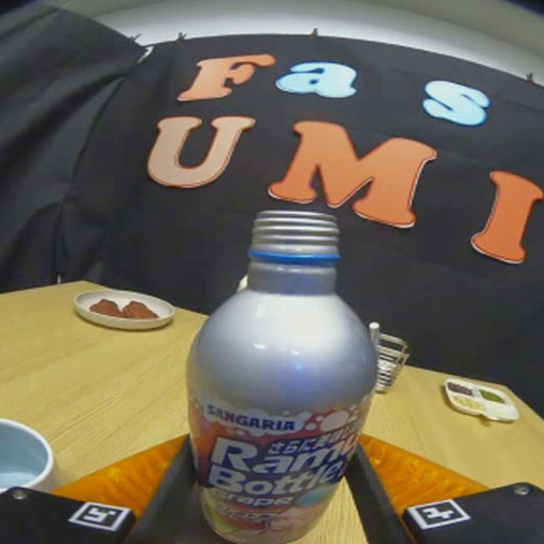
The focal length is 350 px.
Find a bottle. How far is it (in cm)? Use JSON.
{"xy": [282, 389], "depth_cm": 9.6}
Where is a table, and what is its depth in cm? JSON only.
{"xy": [15, 358], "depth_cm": 38.3}
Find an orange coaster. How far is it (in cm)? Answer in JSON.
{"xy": [425, 475], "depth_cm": 10.2}
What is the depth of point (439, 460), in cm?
35.2
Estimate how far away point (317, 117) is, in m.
0.745
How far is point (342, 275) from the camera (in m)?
0.786
